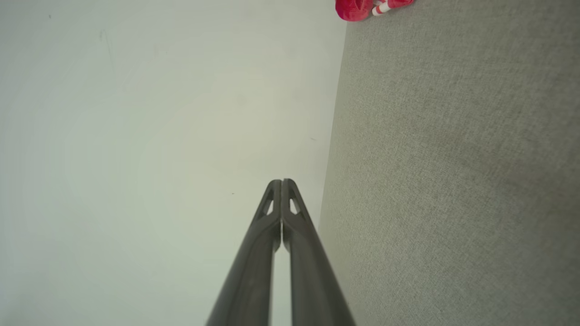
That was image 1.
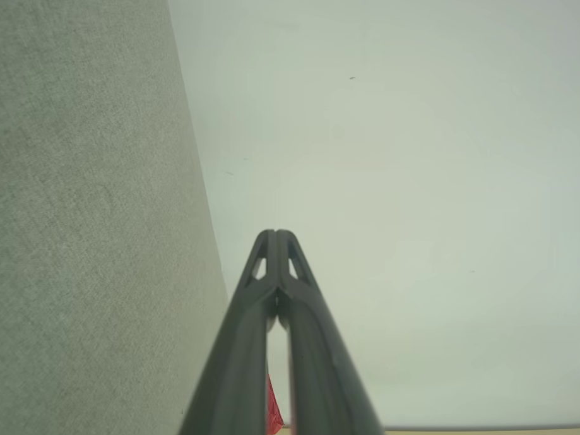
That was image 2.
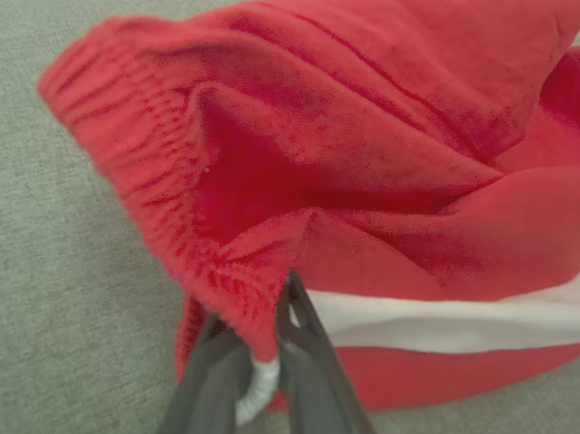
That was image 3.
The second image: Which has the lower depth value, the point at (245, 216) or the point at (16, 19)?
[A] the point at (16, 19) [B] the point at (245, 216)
A
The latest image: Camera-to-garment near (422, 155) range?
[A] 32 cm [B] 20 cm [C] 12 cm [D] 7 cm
C
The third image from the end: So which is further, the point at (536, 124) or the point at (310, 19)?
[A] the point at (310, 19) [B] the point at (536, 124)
A
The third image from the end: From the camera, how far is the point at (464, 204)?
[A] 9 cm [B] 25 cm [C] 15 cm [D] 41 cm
C
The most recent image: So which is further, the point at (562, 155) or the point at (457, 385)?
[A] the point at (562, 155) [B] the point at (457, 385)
A
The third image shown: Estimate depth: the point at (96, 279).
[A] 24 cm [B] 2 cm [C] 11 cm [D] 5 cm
C
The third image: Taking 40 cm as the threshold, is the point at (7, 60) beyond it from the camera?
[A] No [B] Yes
A
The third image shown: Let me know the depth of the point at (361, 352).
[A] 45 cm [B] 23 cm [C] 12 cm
C
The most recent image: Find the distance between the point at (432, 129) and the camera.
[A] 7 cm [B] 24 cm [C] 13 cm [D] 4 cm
C
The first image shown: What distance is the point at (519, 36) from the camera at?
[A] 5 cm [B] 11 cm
B
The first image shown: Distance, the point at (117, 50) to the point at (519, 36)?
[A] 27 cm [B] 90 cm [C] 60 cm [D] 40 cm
C
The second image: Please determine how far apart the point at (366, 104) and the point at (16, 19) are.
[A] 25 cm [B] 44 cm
B
